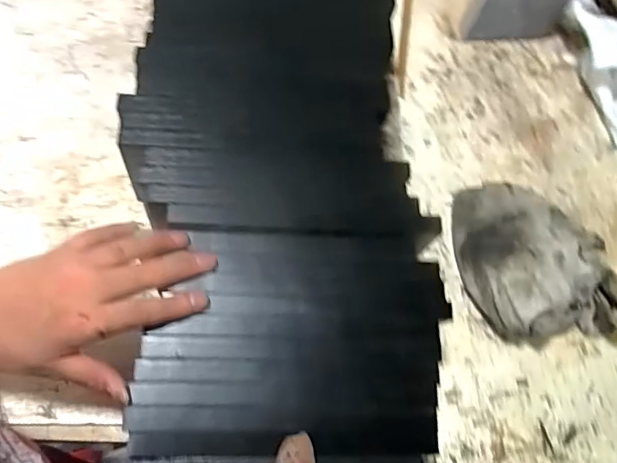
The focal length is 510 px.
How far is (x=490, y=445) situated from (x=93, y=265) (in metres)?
0.365

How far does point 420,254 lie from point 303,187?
0.332 feet

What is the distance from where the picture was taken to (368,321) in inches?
14.09

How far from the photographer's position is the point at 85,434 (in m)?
0.384

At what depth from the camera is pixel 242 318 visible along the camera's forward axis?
1.132 ft

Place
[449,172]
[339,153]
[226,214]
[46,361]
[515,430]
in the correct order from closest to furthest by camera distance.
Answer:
1. [46,361]
2. [226,214]
3. [339,153]
4. [515,430]
5. [449,172]

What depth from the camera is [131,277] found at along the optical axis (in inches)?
12.72

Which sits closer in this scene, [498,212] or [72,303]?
[72,303]

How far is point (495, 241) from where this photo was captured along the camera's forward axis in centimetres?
46.9

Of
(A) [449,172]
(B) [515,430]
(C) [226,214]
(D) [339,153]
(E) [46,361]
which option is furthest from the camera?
(A) [449,172]

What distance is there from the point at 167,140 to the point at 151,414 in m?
0.202

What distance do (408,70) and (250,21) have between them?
218mm

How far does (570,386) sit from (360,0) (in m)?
0.398

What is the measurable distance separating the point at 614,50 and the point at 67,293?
57.4 centimetres

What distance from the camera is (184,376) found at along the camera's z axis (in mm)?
321

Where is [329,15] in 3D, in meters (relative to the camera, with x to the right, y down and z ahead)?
(0.016, -0.186, 0.460)

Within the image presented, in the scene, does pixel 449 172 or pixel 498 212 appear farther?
pixel 449 172

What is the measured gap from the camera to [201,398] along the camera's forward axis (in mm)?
318

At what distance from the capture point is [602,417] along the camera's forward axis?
470 millimetres

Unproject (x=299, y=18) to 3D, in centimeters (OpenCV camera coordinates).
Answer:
(-1.0, -18.0, 45.0)

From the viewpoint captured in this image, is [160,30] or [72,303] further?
[160,30]

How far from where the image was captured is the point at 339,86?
434 mm

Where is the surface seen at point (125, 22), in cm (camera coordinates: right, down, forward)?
(-19.5, -21.9, 54.2)
